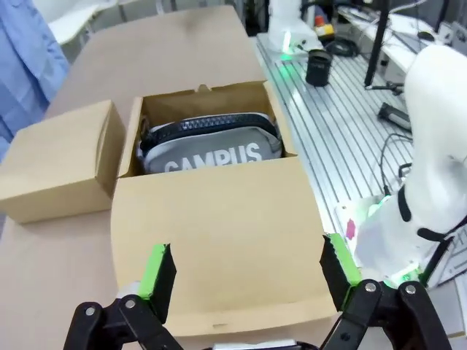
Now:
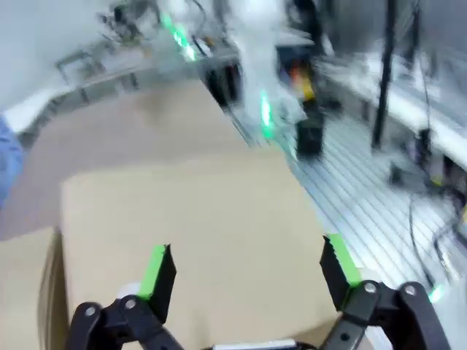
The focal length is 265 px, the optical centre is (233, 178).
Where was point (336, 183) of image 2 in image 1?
[332, 105]
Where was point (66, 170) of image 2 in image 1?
[114, 71]
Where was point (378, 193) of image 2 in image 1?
[367, 121]
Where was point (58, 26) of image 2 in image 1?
out of view
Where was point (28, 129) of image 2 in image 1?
[71, 40]
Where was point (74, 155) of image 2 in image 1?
[120, 61]
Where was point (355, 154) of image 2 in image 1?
[357, 86]
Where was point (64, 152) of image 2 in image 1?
[111, 58]
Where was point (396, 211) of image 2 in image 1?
[378, 137]
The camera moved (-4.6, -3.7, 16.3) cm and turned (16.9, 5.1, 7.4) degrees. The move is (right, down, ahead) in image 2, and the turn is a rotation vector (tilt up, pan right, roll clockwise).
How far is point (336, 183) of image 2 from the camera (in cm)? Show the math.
Same point in image 1: (332, 105)
Lens distortion: too large to triangulate
Depth by eye ≈ 63.7 cm
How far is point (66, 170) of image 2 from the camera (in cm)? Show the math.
Same point in image 1: (114, 71)
Lens distortion: too large to triangulate
Depth by eye ≈ 53.0 cm
